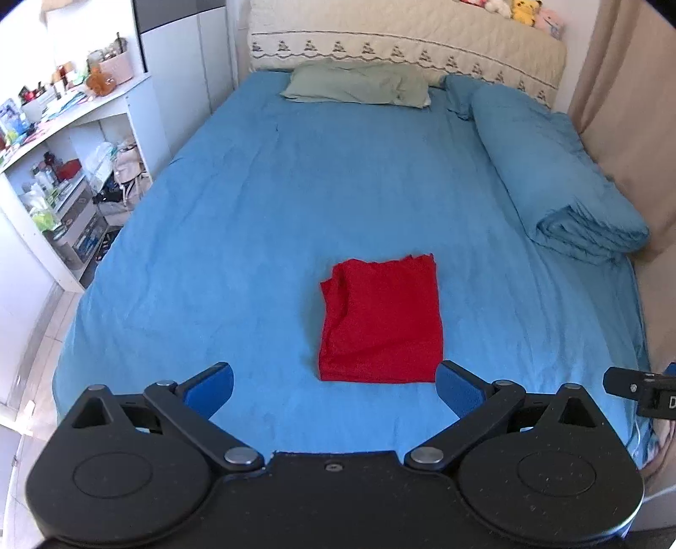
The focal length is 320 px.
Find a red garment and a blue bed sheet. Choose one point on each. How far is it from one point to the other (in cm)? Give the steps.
Red garment: pixel (380, 321), depth ≈ 57.5 cm
Blue bed sheet: pixel (262, 237), depth ≈ 73.6 cm
Gap in the image plane ≈ 31.8 cm
Depth gap = 73.6 − 57.5 = 16.1 cm
Distance = √(gap in the image plane² + depth gap²) = √(31.8² + 16.1²) = 35.6 cm
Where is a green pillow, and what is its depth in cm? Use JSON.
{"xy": [359, 87], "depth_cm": 119.4}
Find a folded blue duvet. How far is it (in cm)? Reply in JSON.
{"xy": [558, 178], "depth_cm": 67.1}
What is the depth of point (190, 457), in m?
0.06
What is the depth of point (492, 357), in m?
0.57
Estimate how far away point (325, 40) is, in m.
1.30
